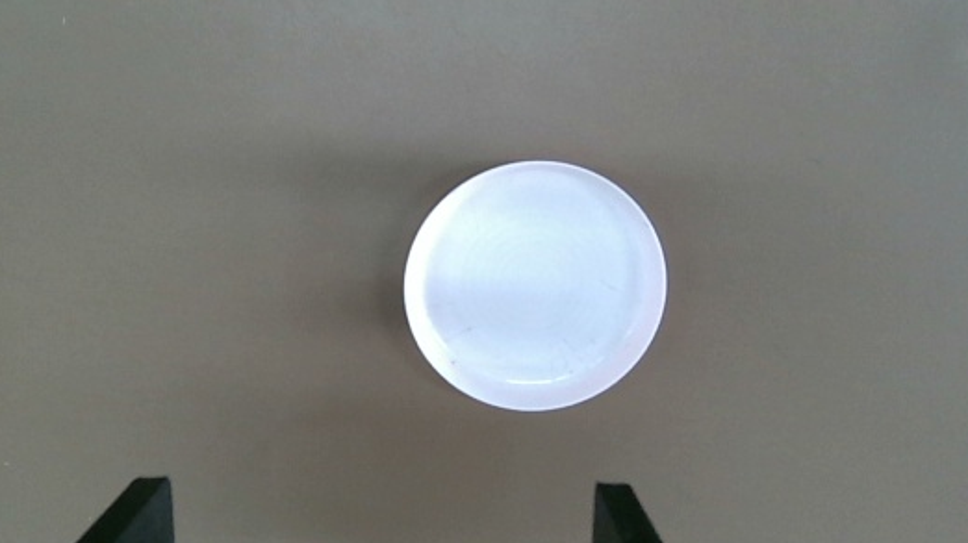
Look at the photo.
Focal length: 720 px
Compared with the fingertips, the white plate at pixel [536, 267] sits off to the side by 9 cm to the right.
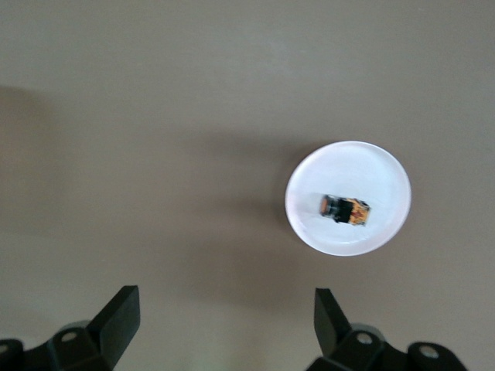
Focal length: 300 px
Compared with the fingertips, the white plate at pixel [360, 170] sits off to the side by 18 cm to the right.
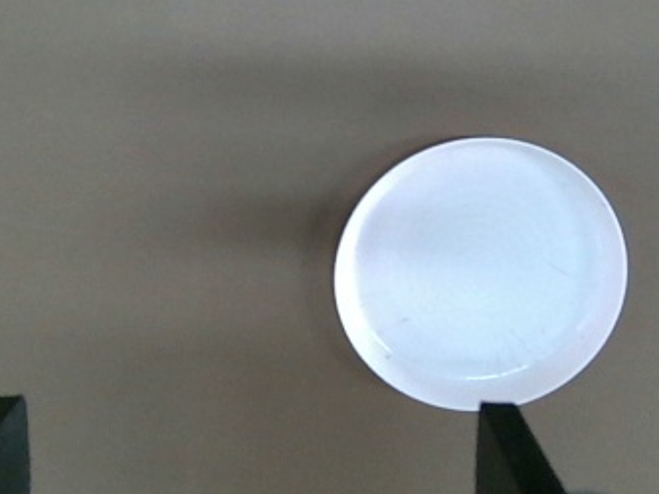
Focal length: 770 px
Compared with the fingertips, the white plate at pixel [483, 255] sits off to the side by 13 cm to the right.
